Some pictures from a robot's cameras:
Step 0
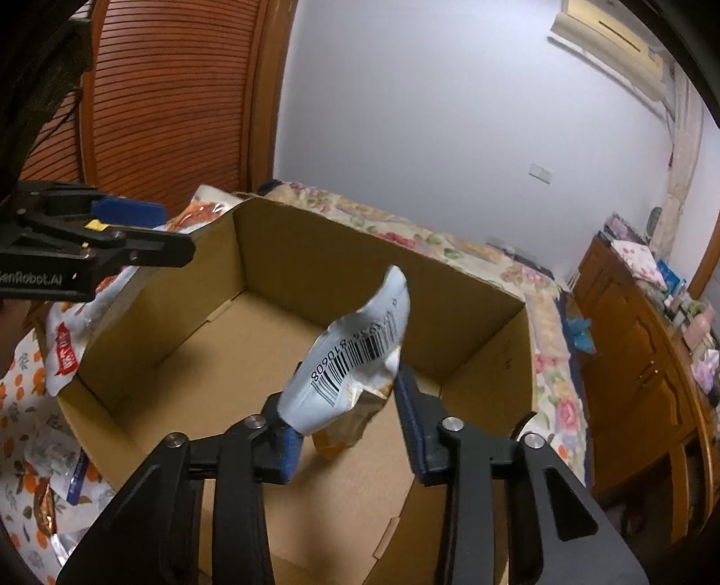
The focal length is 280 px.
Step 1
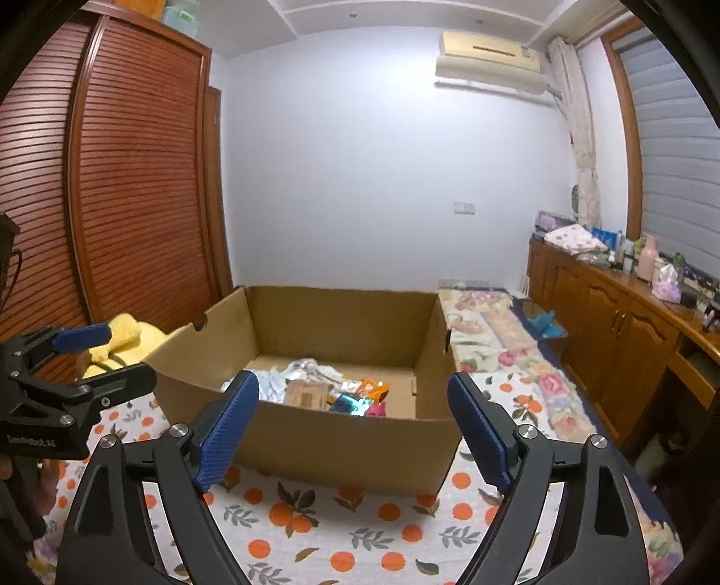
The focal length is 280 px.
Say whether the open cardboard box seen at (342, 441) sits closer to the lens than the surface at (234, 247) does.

yes

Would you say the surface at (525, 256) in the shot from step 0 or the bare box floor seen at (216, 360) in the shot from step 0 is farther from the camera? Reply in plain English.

The surface at (525, 256) in the shot from step 0 is the farther one.

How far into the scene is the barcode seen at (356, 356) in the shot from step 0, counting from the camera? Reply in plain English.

Somewhere near 10.8 centimetres.

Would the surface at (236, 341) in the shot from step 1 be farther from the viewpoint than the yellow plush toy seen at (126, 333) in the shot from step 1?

no

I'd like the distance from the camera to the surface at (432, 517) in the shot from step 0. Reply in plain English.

It's about 13.2 centimetres away.

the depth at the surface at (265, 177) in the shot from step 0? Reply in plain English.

196.4 centimetres from the camera.

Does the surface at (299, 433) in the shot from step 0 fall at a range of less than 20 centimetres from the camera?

yes

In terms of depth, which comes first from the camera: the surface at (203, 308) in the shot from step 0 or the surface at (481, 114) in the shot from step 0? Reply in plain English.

The surface at (203, 308) in the shot from step 0 is in front.

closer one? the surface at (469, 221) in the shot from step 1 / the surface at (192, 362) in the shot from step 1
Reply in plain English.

The surface at (192, 362) in the shot from step 1 is closest.

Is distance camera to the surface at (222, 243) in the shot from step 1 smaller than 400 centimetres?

yes

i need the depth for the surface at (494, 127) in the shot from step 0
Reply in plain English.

Roughly 132.8 centimetres.

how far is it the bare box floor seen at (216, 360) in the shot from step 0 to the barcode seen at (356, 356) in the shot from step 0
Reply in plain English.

Close to 19.6 centimetres.

